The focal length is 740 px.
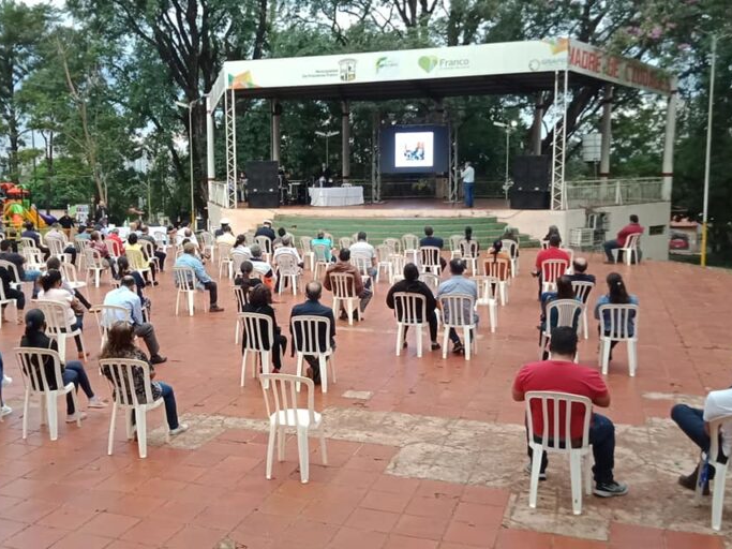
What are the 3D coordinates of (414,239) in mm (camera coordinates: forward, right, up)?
(15838, 1006, 741)

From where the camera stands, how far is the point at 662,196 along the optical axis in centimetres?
2448

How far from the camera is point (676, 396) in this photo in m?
6.82

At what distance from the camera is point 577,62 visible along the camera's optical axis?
763 inches

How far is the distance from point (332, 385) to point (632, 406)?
8.52 feet

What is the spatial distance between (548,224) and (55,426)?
1654 centimetres

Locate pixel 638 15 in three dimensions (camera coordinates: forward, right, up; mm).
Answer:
(22720, 8024, 7684)

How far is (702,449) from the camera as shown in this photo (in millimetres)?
4346

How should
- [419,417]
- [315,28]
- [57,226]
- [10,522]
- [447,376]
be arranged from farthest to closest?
[315,28]
[57,226]
[447,376]
[419,417]
[10,522]

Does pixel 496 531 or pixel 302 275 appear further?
pixel 302 275

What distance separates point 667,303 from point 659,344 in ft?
10.9

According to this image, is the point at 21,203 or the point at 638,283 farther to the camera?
the point at 21,203

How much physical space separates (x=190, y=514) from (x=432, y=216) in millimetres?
16917

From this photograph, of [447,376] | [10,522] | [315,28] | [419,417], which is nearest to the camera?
[10,522]

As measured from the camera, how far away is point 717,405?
4126 millimetres

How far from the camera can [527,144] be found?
30.3 metres

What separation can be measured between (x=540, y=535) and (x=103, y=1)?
28.0 m

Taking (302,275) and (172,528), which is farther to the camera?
(302,275)

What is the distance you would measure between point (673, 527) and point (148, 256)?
1127 centimetres

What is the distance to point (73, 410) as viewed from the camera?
5654mm

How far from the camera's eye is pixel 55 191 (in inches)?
1397

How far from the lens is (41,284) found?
732cm

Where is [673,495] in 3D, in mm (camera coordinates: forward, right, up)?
(4551, 1809, -1311)
